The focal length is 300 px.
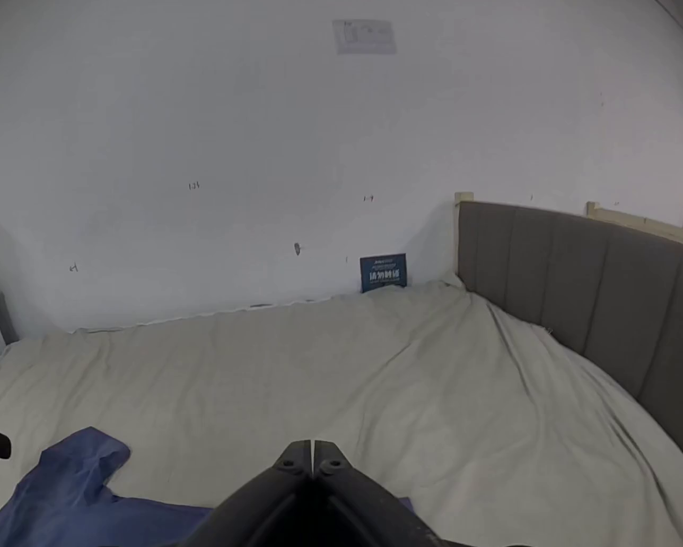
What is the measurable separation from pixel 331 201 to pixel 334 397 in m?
0.728

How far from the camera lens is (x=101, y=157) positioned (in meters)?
0.871

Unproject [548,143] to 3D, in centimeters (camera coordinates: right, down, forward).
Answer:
(94.0, -61.8, 109.8)

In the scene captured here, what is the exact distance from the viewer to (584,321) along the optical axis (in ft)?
1.526

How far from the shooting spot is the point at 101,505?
241 millimetres

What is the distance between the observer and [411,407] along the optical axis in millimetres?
451

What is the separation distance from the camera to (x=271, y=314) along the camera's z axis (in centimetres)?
94.0

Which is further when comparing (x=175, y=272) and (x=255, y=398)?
(x=175, y=272)

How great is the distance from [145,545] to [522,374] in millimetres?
654

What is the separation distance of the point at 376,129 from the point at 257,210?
0.510 m

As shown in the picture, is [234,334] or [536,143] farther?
[536,143]

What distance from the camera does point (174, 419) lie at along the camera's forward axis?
0.450 m

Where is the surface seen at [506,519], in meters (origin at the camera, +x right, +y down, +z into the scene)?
(0.205, 0.277, 0.238)

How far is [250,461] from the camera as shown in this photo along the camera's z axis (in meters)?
0.364

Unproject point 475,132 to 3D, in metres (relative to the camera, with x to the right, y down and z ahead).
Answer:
(0.532, -0.569, 1.056)

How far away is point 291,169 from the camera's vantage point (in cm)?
100.8

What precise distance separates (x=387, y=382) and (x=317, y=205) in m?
0.704

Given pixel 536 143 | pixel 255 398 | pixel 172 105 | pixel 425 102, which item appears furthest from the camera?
pixel 536 143

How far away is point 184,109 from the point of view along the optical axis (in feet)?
2.933

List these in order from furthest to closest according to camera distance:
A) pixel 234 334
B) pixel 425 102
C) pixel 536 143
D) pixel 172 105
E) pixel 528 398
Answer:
pixel 536 143 → pixel 425 102 → pixel 172 105 → pixel 234 334 → pixel 528 398

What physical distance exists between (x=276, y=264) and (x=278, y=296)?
0.397 feet

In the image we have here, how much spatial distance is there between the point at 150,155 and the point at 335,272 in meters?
0.825
